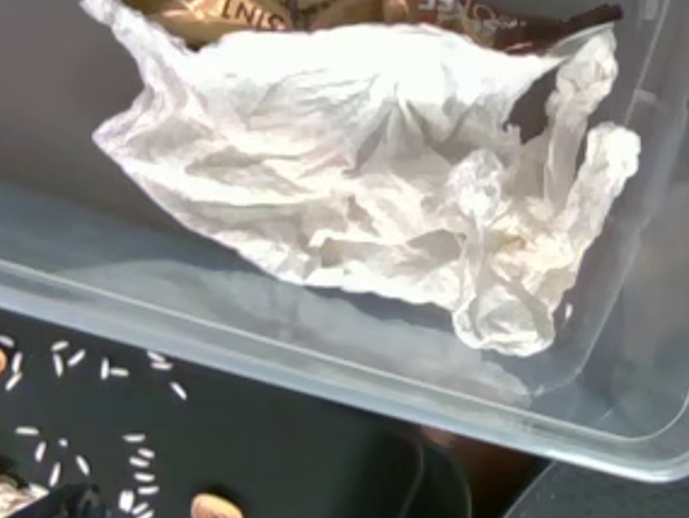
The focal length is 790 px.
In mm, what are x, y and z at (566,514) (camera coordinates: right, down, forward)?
(85, 98, 293)

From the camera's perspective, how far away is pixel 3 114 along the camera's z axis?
0.272 m

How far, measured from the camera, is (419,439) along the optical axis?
287mm

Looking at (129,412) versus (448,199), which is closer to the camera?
(448,199)

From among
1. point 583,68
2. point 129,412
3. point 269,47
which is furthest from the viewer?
point 129,412

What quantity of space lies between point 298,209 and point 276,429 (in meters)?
0.082

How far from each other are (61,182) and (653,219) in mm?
199

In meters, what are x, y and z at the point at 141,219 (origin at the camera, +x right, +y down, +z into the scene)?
(-0.064, -0.013, 0.272)

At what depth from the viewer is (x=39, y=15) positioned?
0.883 feet

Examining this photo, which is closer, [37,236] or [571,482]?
[37,236]

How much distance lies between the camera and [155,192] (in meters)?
0.258

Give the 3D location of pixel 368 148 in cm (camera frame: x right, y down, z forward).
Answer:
(0.8, -3.4, 24.9)

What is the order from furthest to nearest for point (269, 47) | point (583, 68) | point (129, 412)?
point (129, 412), point (583, 68), point (269, 47)

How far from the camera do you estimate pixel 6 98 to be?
0.271 metres

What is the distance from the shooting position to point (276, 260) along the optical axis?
25.2 cm

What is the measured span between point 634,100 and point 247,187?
141 millimetres

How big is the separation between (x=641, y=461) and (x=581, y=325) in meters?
0.099

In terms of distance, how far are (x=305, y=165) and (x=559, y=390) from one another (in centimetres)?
11.1

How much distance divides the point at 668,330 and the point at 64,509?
0.176 meters

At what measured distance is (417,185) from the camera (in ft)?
0.807

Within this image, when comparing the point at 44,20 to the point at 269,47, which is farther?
the point at 44,20

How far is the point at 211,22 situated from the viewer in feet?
0.749

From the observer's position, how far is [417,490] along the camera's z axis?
28.9 centimetres
